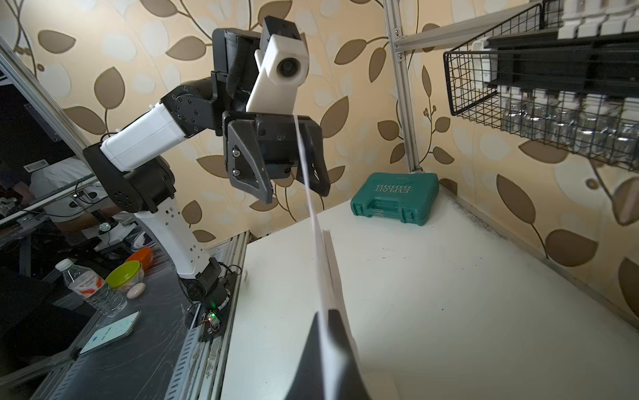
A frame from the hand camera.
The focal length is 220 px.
In camera coordinates, point (353, 176) has a depth of 93.3 cm.
Along the camera's viewing axis, point (145, 115) is 35.3 cm out.
From the lens, point (551, 252) is about 44.3 cm away.
Measured from the camera, point (253, 278) is 70.6 cm away.
Measured in 3D, the distance from point (201, 337) to point (551, 252) is 81.7 cm.
From the look of it, point (69, 274) is 72.4 cm from the camera.
Of point (201, 337) and point (590, 210), the more distant from the viewpoint is point (201, 337).
The distance of point (253, 278) from point (69, 274) is about 60.2 cm.
